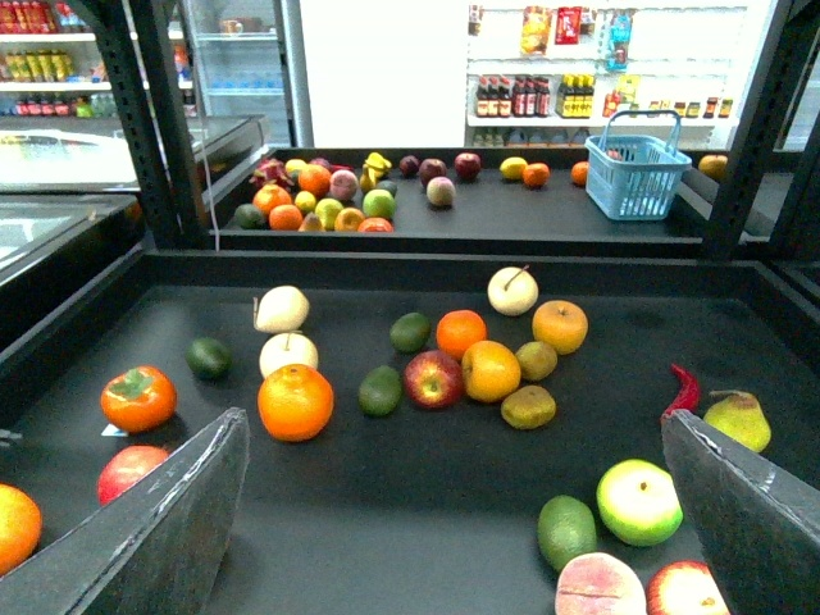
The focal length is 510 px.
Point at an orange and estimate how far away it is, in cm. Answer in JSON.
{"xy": [295, 400], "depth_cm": 62.4}
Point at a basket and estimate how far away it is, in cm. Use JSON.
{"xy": [633, 186], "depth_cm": 131.1}
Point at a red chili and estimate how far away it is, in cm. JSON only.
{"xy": [687, 397], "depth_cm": 69.6}
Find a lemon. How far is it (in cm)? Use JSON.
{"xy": [514, 167], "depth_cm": 166.4}
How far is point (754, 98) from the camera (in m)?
0.86
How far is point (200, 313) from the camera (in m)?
0.94
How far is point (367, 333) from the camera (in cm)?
87.7
